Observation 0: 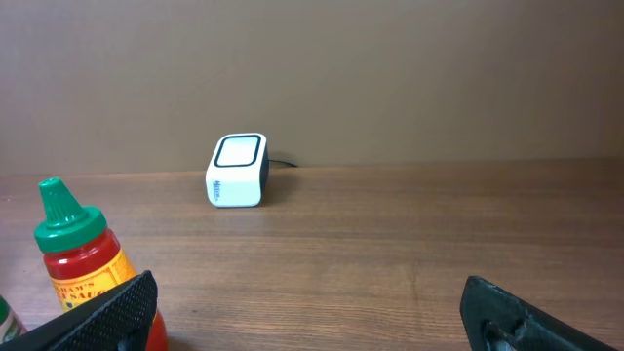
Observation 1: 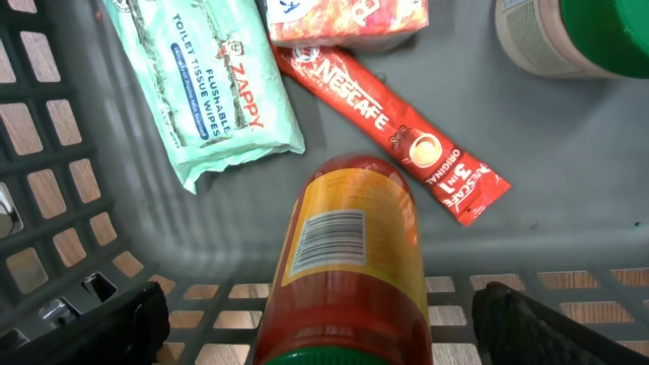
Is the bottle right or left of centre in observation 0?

Left

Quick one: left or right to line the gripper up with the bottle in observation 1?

Right

